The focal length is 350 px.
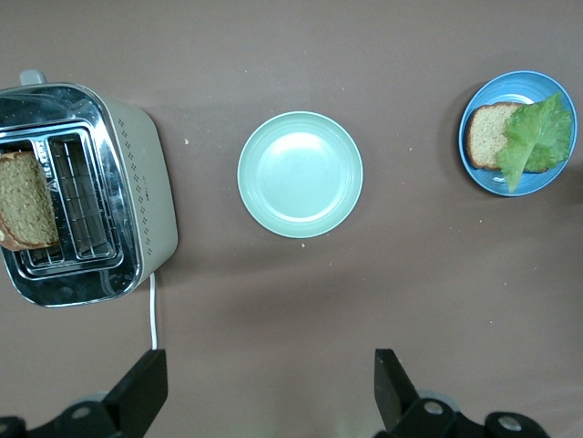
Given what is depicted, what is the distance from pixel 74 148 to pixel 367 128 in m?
0.416

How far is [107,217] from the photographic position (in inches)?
15.54

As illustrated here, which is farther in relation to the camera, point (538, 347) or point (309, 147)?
point (538, 347)

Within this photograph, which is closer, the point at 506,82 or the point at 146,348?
the point at 506,82

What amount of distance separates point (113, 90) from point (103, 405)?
55.3cm

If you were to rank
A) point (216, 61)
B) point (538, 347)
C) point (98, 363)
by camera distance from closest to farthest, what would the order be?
point (216, 61), point (98, 363), point (538, 347)

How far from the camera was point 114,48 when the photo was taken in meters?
0.533

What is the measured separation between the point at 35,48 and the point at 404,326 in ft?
2.454

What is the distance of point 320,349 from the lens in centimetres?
63.4

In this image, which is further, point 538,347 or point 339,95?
point 538,347

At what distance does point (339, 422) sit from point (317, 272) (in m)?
0.299

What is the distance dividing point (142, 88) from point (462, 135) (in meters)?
0.514

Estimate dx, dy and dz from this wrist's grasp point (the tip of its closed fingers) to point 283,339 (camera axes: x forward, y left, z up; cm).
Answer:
(46.2, 0.9, -14.5)

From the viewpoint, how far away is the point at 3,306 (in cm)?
58.8

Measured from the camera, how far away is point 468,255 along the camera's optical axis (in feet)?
2.034

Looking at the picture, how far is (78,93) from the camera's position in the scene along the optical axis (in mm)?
374

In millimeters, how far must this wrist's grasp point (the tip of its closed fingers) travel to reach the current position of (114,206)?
310

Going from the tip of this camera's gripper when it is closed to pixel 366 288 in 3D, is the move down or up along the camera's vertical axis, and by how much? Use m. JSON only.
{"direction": "down", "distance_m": 0.053}

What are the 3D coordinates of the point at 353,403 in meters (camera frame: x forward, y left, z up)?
(0.656, -0.111, -0.337)

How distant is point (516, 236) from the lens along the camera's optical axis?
0.619 metres

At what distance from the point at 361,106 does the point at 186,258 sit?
382 millimetres

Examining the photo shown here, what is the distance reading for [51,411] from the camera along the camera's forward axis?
62.3 cm

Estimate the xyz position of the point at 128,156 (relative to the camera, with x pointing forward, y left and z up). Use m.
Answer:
(0.413, 0.195, 0.078)

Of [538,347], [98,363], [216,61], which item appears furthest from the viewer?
[538,347]

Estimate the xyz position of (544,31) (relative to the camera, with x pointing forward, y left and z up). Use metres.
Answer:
(0.565, -0.403, 0.308)

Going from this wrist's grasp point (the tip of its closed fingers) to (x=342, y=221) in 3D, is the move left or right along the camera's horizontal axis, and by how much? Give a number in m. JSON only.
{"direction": "right", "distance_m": 0.088}

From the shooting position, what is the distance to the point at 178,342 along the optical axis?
0.617m
